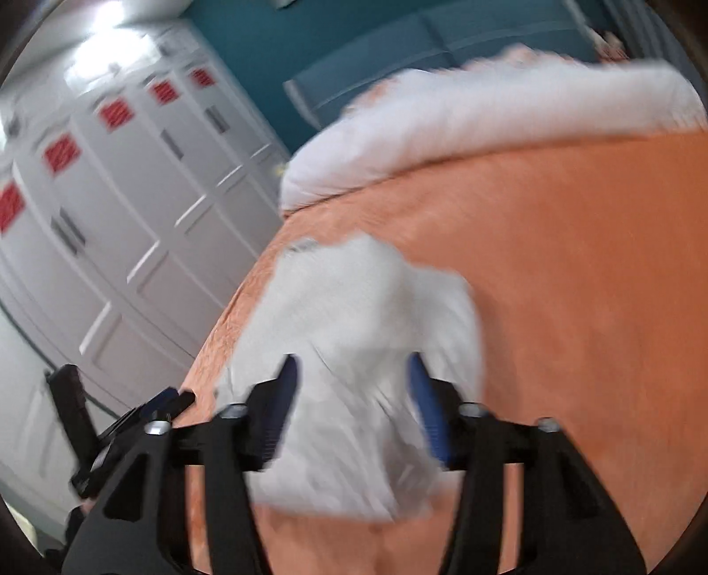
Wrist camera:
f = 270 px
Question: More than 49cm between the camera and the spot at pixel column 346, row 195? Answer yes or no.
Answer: Yes

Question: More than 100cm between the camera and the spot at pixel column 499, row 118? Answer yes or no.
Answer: No

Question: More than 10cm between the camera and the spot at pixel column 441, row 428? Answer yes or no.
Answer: No

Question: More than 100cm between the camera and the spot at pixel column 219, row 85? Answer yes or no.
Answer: Yes

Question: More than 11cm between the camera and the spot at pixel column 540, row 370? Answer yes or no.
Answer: Yes

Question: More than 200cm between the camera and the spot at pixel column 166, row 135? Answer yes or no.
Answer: No

